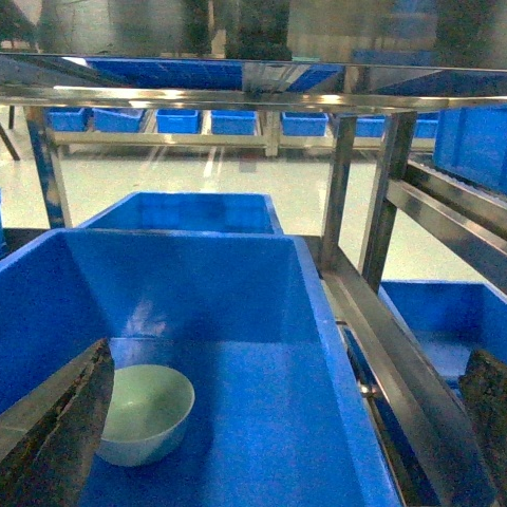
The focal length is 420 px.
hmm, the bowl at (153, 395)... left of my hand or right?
Left.
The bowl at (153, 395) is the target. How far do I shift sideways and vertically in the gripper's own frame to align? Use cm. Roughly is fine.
Left 13 cm / down 32 cm.
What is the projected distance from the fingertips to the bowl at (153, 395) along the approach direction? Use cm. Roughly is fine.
About 27 cm.
